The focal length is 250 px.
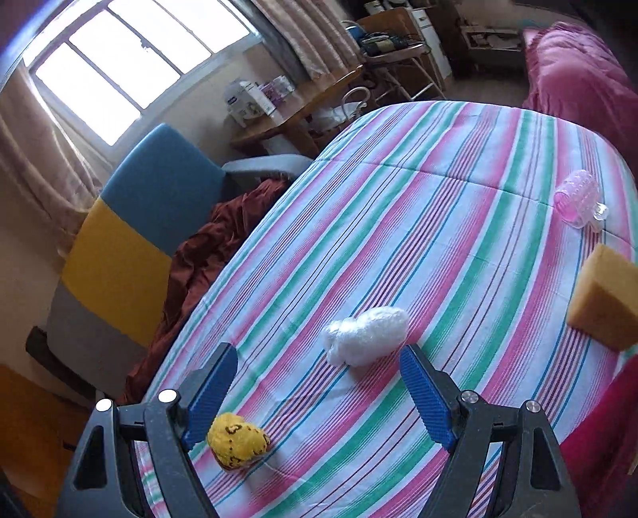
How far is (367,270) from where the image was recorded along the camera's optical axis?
0.858ft

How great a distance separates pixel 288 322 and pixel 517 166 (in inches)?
13.81

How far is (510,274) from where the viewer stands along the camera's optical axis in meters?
0.171

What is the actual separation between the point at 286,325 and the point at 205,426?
8.30 inches

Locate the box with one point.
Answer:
[249,104]

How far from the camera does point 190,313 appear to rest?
42.6 centimetres

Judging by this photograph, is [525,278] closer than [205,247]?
Yes

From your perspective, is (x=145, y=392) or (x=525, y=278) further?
(x=145, y=392)

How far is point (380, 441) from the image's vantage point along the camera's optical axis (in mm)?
160

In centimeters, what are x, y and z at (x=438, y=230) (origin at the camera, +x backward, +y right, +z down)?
(-23.7, 12.8, -4.2)

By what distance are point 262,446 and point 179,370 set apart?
249 millimetres

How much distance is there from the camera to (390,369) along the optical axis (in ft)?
0.630

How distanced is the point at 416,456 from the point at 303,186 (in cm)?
43.0

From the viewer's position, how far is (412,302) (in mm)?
214

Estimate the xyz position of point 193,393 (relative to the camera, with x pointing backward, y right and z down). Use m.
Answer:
(-0.069, -0.044, 0.043)

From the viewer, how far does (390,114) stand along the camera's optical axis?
0.430m

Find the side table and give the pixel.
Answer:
[303, 107]

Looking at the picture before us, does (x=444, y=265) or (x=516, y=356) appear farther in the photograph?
(x=444, y=265)

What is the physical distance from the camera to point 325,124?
3.281 ft
